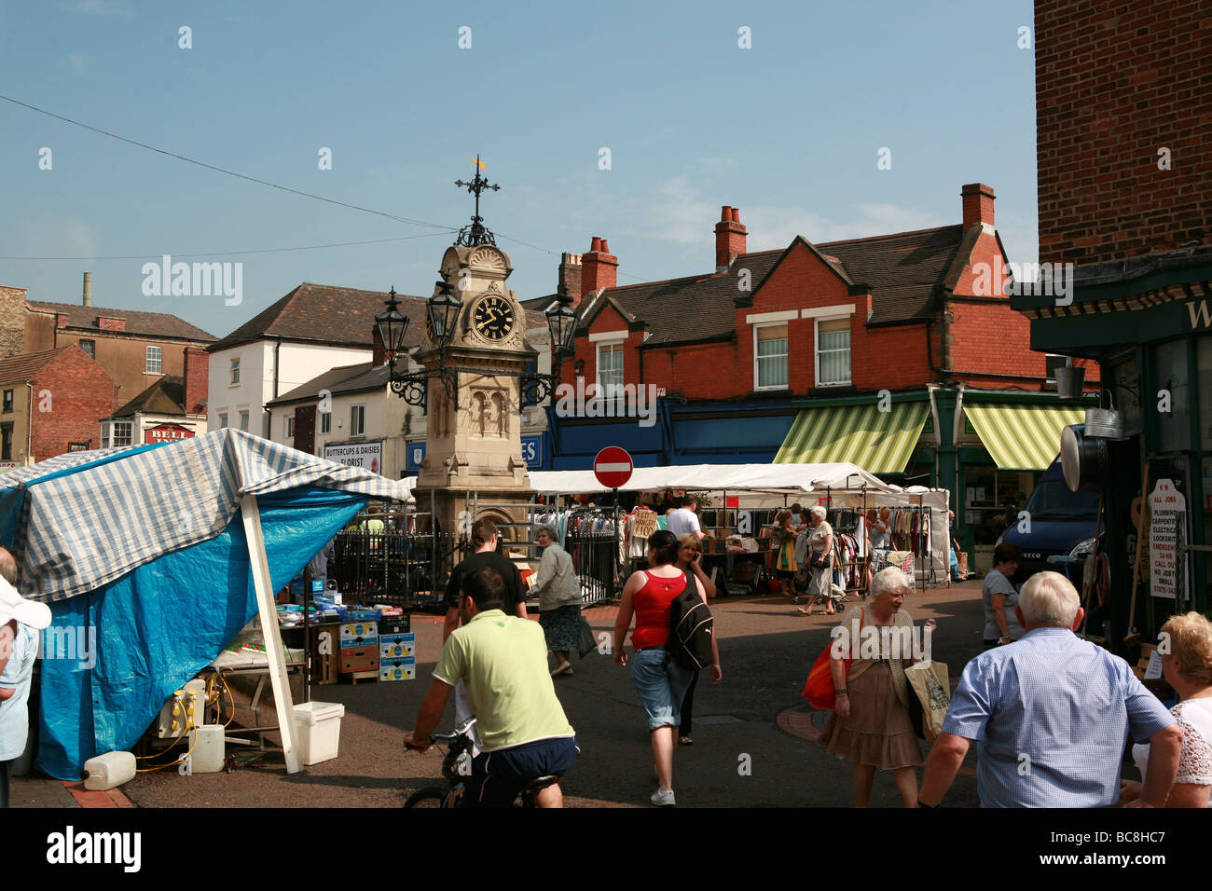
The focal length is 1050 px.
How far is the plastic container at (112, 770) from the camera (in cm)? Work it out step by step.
Edges: (83, 780), (136, 762)
Actual span: about 40.0 cm
Span in pixels = sqrt((136 - 83)^2 + (780 - 762)^2) = 56 px
Depth = focal length * actual span / span in pixels = 1050 * 40.0 / 56 = 750.0 cm
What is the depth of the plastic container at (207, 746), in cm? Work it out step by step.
Edges: (207, 724), (207, 773)
Actual span: about 36.4 cm
Span in pixels = 773 - 724 = 49 px
Depth = focal length * actual span / span in pixels = 1050 * 36.4 / 49 = 780.0 cm
